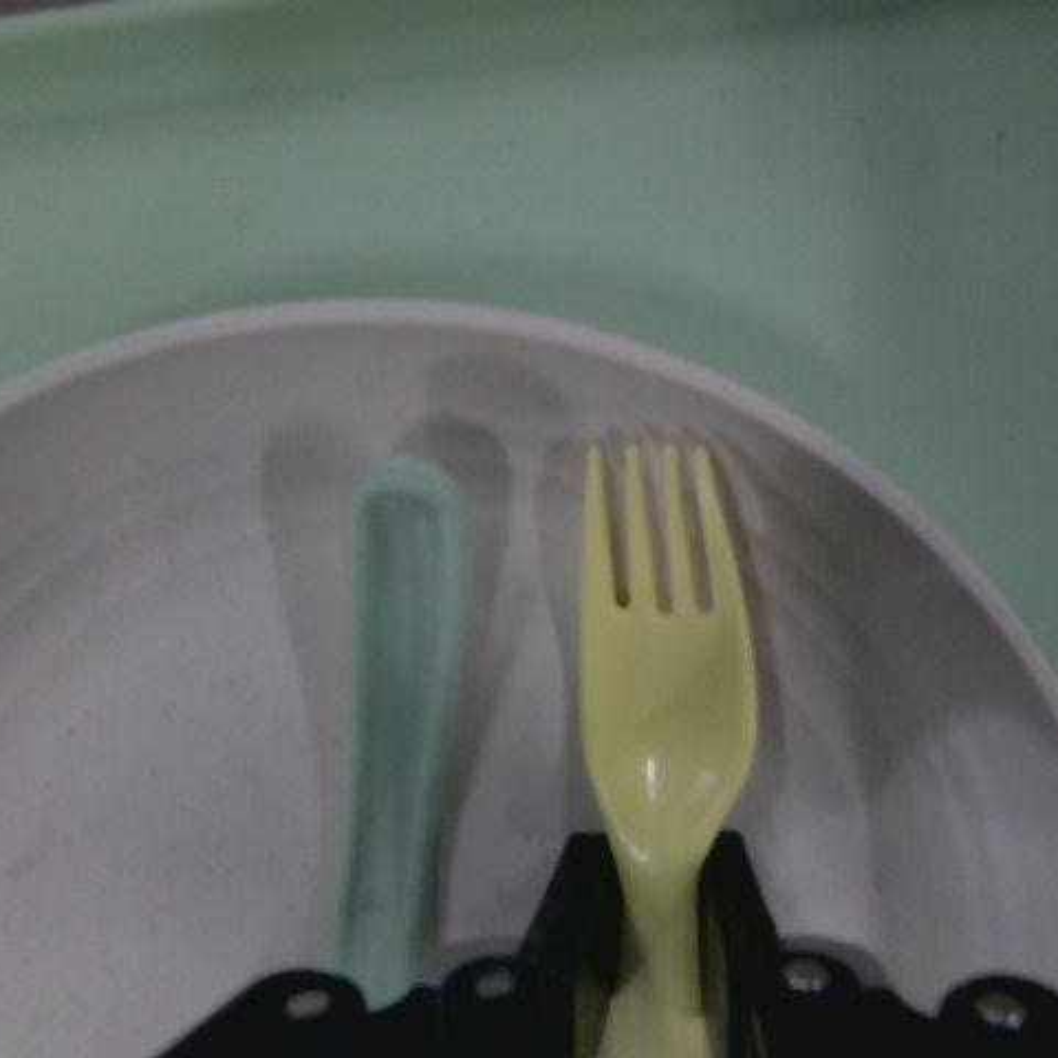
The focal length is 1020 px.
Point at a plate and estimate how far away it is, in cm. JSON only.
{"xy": [106, 578], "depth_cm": 14.1}
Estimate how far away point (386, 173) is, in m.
0.143
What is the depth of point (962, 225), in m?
0.148
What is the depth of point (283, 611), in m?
0.144
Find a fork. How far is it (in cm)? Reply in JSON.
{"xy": [664, 640], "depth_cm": 14.4}
